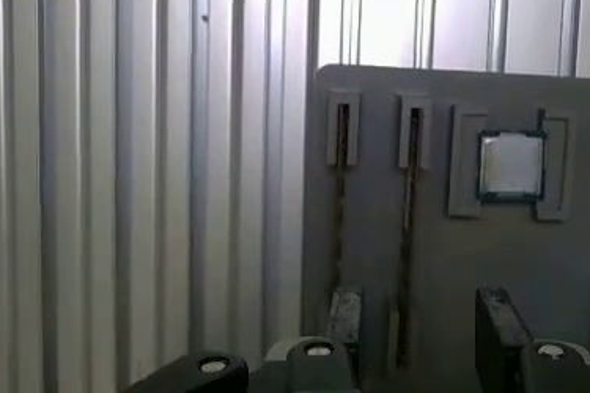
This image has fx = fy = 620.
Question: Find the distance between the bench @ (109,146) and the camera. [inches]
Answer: around 13.1 inches

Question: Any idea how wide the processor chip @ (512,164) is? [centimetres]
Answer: around 3.4 centimetres

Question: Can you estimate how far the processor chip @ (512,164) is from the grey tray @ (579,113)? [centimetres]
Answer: around 4.7 centimetres

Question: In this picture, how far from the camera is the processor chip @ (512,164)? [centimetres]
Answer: around 32.0 centimetres

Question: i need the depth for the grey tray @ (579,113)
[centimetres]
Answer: around 33.0 centimetres

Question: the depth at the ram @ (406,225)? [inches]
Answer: around 12.9 inches

